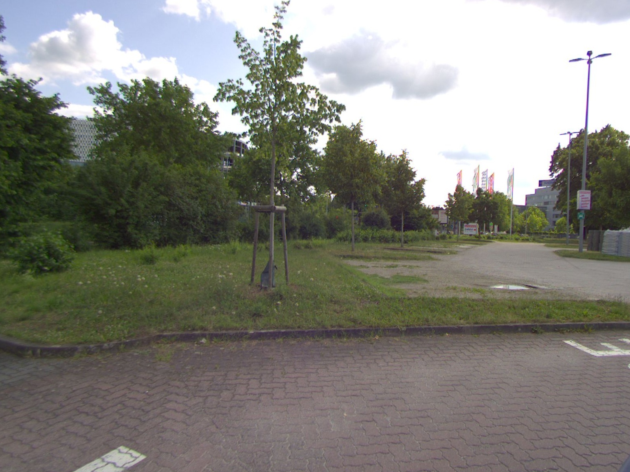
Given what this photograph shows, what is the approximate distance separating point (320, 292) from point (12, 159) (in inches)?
389

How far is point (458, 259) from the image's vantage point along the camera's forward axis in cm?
1785

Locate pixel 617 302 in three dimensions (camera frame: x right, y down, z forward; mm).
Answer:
(5413, 1143, 6940)

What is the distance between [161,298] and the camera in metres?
6.25

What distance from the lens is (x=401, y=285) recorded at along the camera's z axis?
27.9 feet

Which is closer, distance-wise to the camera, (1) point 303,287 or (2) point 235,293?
(2) point 235,293

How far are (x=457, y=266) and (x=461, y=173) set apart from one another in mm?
62946

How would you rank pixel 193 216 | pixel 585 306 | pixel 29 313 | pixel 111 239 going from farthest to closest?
pixel 193 216
pixel 111 239
pixel 585 306
pixel 29 313

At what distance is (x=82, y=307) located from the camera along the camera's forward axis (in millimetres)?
5862

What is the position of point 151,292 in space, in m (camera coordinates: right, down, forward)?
(-2.48, 0.83, 6.31)

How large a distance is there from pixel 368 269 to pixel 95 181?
10.7 m

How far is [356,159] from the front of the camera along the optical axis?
18.3 metres

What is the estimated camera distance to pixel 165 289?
7024mm

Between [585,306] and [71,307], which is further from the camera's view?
[585,306]

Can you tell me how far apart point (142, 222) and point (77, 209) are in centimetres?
222

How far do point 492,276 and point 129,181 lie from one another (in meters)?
14.3

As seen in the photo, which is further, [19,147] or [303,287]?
[19,147]

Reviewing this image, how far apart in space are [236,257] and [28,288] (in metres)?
6.18

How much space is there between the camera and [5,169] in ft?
36.2

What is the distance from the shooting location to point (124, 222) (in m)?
16.1

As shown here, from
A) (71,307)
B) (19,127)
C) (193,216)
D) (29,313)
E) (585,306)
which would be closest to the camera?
(29,313)

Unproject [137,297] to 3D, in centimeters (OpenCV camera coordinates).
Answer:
(-274, 91, 644)

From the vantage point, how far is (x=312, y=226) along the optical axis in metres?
28.9
